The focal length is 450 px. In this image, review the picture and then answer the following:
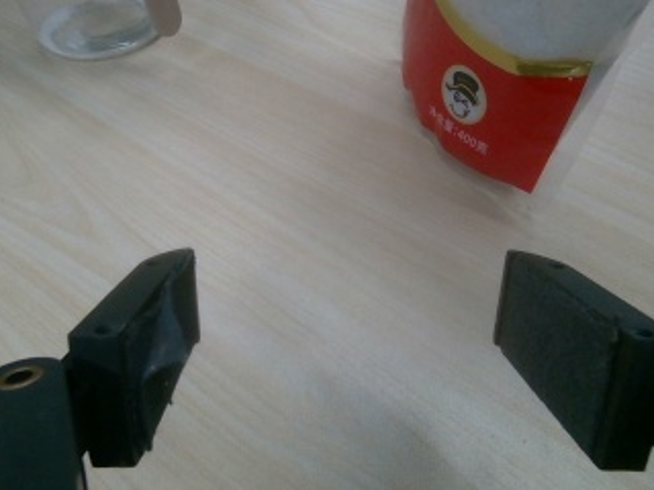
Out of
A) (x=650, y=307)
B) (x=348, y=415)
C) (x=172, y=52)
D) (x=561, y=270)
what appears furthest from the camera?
(x=172, y=52)

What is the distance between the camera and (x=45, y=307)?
0.515ft

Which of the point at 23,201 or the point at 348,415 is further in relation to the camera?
the point at 23,201

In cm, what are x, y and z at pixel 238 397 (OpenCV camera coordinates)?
(-2.8, 4.8, 13.9)

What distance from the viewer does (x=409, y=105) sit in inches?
8.76

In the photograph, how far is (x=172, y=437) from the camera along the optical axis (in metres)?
0.132

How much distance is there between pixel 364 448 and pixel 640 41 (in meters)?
0.265

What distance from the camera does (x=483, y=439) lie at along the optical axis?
0.437 ft

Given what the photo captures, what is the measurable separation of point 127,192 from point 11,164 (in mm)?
64

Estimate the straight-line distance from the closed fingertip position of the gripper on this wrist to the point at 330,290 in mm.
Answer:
50

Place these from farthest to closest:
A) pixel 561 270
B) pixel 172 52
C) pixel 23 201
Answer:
1. pixel 172 52
2. pixel 23 201
3. pixel 561 270

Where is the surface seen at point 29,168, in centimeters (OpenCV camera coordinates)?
(-13.8, -3.6, 19.8)

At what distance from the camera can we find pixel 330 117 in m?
0.217

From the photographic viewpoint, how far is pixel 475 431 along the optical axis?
134mm

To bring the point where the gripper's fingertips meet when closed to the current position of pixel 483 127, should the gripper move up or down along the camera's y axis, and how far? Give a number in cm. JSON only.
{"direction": "up", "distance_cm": 5.1}

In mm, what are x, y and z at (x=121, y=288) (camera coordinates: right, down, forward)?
(-37, 8, 77)

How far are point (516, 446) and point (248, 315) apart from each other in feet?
0.305

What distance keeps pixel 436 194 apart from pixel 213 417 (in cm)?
12.2

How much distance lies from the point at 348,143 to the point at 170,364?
0.488 ft

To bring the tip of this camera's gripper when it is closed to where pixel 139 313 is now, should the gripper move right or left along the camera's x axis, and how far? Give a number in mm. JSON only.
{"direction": "left", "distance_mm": 34}

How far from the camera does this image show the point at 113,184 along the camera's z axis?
0.629 ft

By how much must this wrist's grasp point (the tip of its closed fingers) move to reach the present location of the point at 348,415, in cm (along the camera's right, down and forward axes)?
(0.3, 4.6, 2.4)

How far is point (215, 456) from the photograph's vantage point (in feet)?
0.424

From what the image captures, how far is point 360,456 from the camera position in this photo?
0.425ft

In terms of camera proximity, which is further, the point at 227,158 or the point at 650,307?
the point at 227,158

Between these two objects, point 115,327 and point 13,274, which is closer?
point 115,327

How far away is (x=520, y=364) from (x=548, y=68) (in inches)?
3.89
